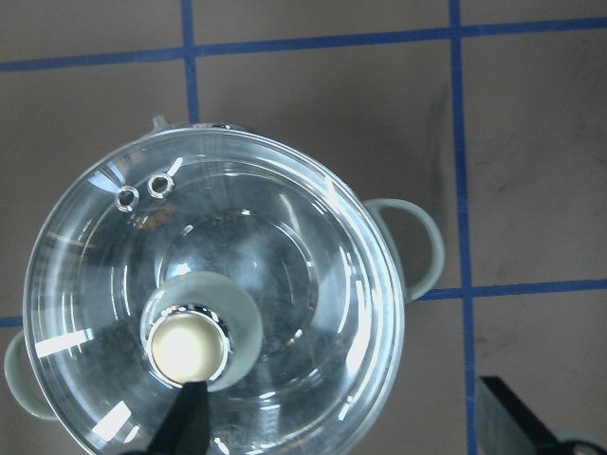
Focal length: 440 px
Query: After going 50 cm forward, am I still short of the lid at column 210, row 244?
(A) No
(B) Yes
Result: (A) No
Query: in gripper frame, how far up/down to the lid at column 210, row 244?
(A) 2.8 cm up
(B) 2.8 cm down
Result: (A) 2.8 cm up
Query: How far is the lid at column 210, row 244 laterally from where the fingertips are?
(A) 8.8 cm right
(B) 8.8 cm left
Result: (B) 8.8 cm left
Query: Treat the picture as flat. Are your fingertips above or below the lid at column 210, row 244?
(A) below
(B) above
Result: (A) below
